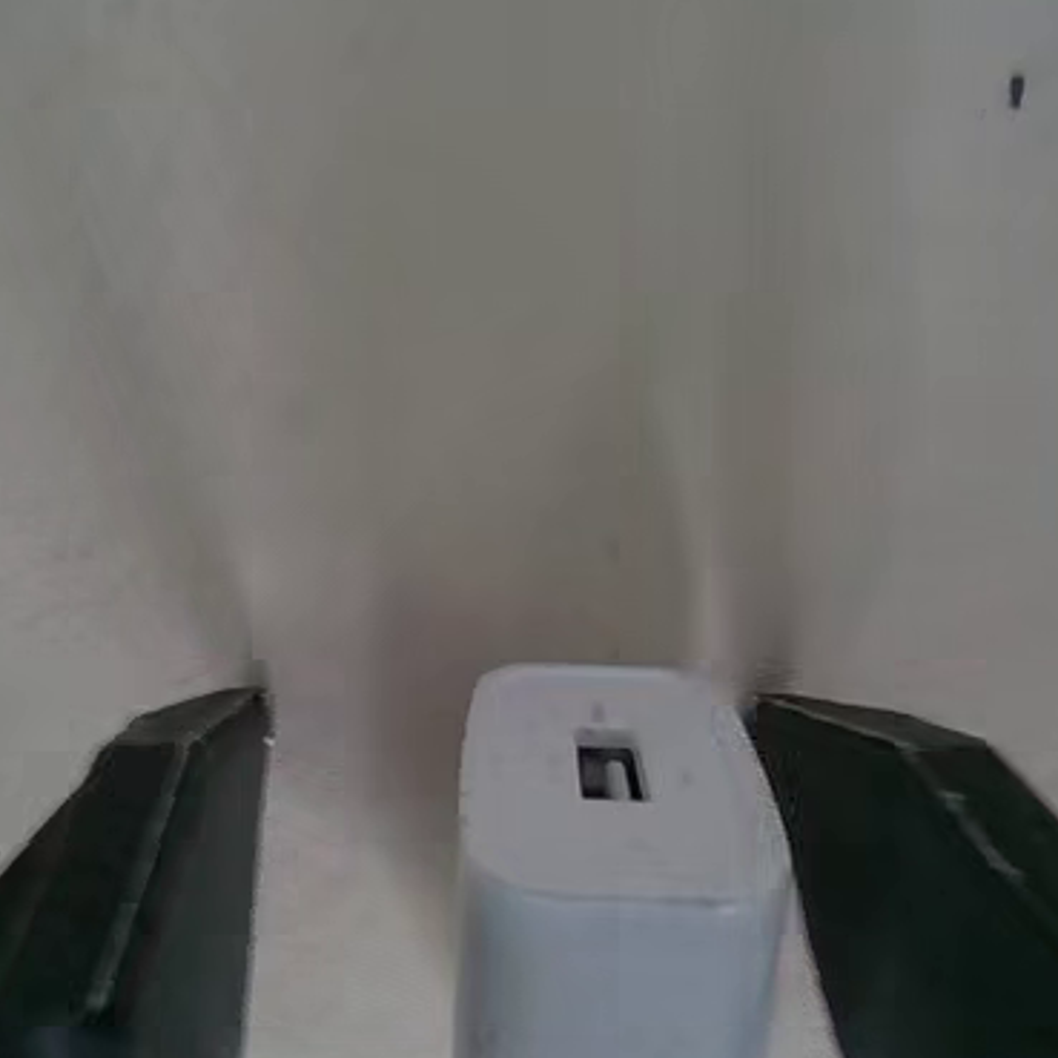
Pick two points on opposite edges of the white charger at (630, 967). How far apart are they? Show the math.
Physical size ≈ 2.1 cm
Endpoints: (462, 963), (772, 971)
Size in pixels = √((772 - 462)² + (971 - 963)²) = 310 px
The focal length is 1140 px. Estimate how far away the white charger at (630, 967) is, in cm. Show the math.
Depth = focal length · physical size / size in pixels = 1140 · 2.1 / 310 = 7.7 cm
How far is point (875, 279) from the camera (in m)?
0.093
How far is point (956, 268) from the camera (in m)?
0.093
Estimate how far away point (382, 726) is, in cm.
11.1
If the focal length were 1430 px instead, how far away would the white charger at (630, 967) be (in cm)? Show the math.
Depth = focal length · physical size / size in pixels = 1430 · 2.1 / 310 = 9.7 cm
